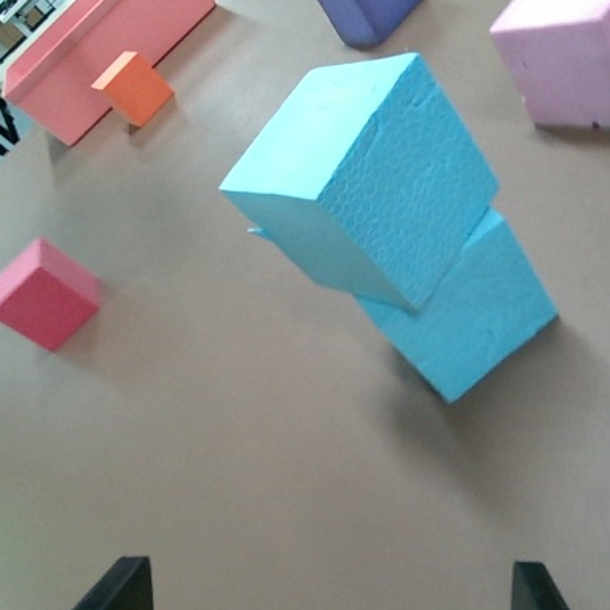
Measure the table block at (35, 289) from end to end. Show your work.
Real span: about 8.4 cm
Endpoints: (5, 268), (83, 323)
Span in the image = sqrt((83 - 5)^2 + (323 - 268)^2) = 95 px
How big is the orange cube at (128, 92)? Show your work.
Real span: about 6.9 cm
Endpoints: (114, 107), (153, 68)
Span in the image = sqrt((153 - 114)^2 + (107 - 68)^2) = 55 px
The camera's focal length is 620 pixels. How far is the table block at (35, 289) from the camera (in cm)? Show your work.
Depth = focal length * real span / span in the image = 620 * 8.4 / 95 = 54.8 cm
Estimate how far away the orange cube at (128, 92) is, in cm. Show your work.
Depth = focal length * real span / span in the image = 620 * 6.9 / 55 = 77.8 cm
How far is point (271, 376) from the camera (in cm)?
35.4
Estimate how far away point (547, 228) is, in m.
0.298
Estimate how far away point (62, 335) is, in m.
0.537
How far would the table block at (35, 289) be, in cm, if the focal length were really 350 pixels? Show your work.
Depth = focal length * real span / span in the image = 350 * 8.4 / 95 = 30.9 cm
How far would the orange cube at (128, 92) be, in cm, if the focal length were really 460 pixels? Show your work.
Depth = focal length * real span / span in the image = 460 * 6.9 / 55 = 57.7 cm
